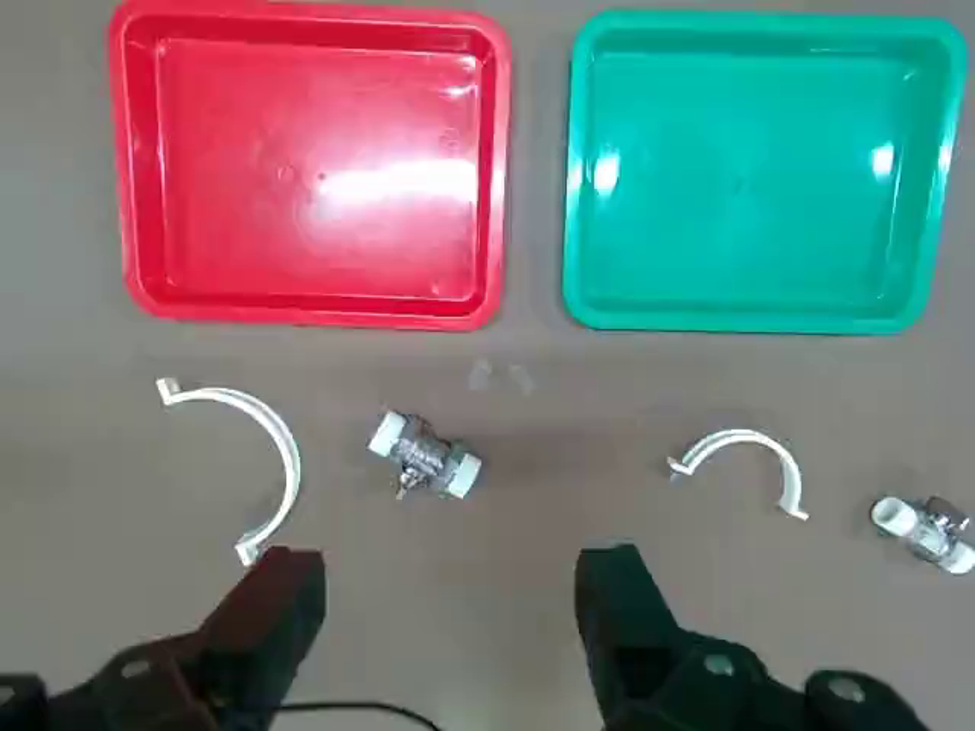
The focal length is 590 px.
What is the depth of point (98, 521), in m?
0.591
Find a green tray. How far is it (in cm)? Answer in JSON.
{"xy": [587, 185], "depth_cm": 52.0}
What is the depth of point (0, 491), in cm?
58.3
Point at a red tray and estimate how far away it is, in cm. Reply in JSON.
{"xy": [137, 227], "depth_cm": 51.5}
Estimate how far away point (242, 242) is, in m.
0.539
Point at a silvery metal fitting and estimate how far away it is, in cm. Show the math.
Location: (425, 453)
Edge pixels: (373, 434), (466, 494)
Size in pixels = √((466 - 373)² + (494 - 434)²) = 111 px
Physical size ≈ 10.2 cm
Depth = focal length · physical size / size in pixels = 590 · 10.2 / 111 = 54.2 cm
